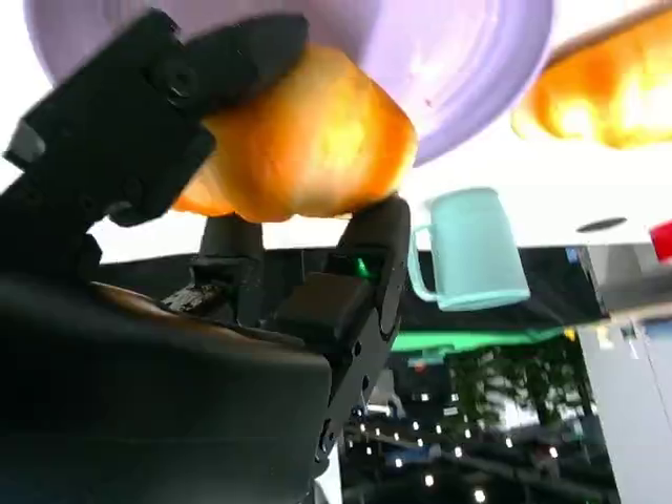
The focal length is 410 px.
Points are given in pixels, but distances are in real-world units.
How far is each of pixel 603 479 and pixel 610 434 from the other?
237.8 centimetres

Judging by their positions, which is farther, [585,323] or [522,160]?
[585,323]

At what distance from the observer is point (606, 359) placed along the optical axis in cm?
196.8

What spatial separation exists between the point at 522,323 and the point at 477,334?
103 millimetres

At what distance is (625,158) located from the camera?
1.067 feet

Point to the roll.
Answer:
(306, 147)

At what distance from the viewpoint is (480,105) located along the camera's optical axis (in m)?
0.203

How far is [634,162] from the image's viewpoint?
334 millimetres

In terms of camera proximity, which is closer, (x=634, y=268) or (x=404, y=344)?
(x=404, y=344)

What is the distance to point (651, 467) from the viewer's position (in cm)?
181.7

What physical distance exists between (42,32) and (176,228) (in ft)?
0.743

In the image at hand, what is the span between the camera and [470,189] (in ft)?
1.165

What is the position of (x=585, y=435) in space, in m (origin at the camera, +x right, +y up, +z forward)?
(2.363, -1.706, 3.865)

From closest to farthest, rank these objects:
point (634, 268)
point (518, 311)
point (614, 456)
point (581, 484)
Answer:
point (518, 311)
point (634, 268)
point (614, 456)
point (581, 484)

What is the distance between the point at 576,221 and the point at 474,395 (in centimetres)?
382.7

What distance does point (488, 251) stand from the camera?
1.100ft

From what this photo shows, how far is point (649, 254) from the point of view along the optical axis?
62.71 inches

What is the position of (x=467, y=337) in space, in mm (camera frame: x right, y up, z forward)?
(283, -176, 885)

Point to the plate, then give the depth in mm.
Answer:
(473, 54), 183 mm
